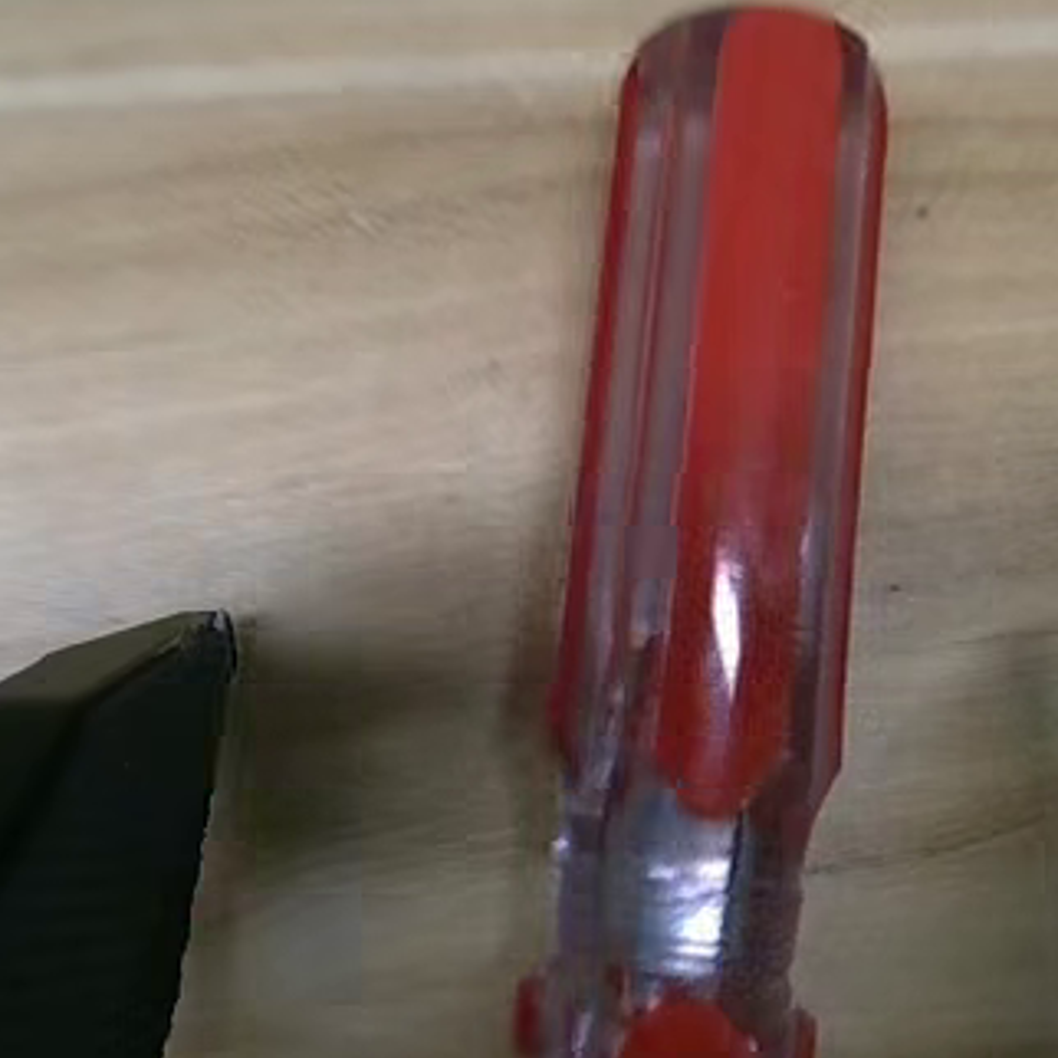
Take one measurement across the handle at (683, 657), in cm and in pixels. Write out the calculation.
True span ≈ 2.2 cm
Edges: (559, 647), (847, 672)
Span in the image = √((847 - 559)² + (672 - 647)²) = 289 px
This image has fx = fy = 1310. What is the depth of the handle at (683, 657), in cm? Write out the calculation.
Distance from the camera = focal length · true span / span in the image = 1310 · 2.2 / 289 = 10.0 cm
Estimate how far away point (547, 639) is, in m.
0.110
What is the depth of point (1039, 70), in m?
0.123
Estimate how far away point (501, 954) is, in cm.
10.5
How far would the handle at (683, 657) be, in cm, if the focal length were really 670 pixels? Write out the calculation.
Distance from the camera = focal length · true span / span in the image = 670 · 2.2 / 289 = 5.1 cm
